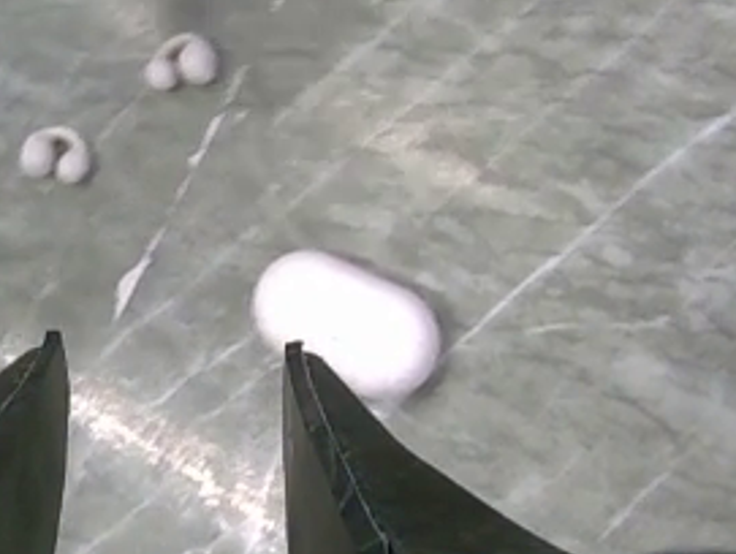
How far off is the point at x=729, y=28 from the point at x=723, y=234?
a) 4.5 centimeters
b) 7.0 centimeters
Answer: b
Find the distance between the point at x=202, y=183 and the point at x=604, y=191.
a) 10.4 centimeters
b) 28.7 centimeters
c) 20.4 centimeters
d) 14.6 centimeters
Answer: d
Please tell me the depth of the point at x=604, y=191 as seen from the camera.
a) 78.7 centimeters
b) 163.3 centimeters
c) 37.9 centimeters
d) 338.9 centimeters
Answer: c
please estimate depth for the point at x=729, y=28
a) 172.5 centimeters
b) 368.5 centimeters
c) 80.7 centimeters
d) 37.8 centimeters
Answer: d
